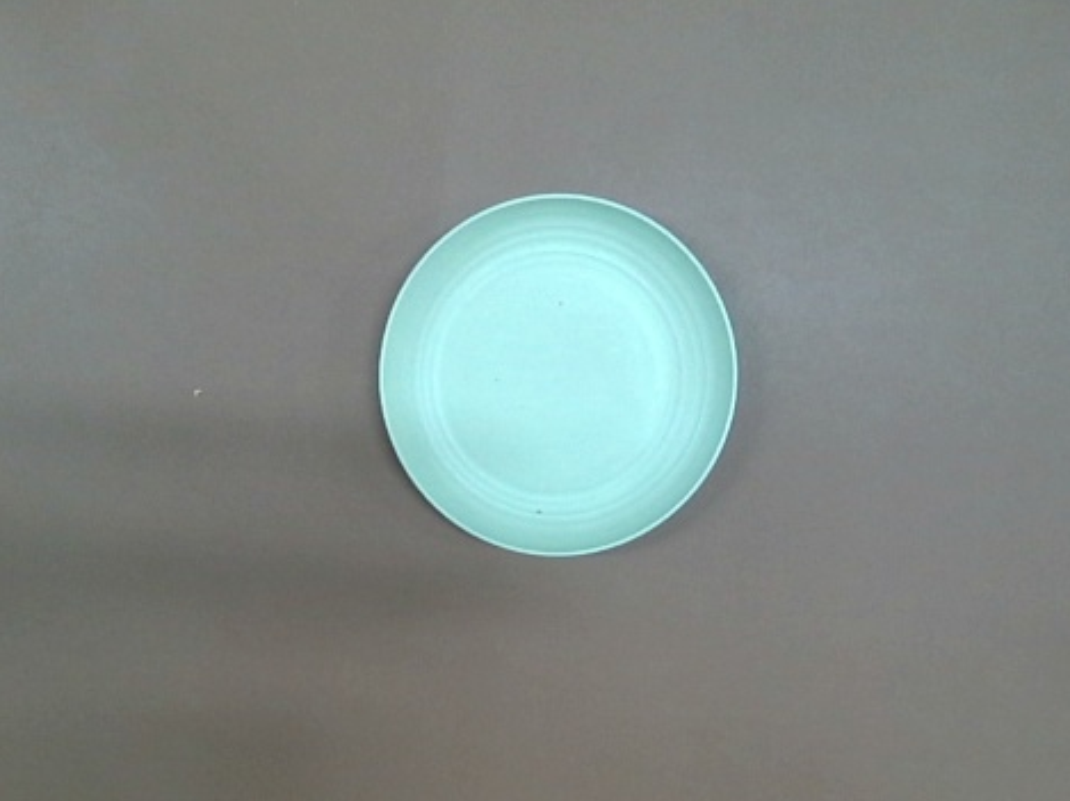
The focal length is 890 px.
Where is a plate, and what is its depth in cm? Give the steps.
Position in the image: (560, 345)
Edges: (557, 195), (557, 555)
Span in the image = 555 - 195 = 360 px
Physical span ~ 23.0 cm
Depth = focal length * physical span / span in the image = 890 * 23.0 / 360 = 56.9 cm
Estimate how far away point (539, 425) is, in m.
0.59
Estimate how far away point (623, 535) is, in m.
0.59
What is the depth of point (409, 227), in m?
0.57
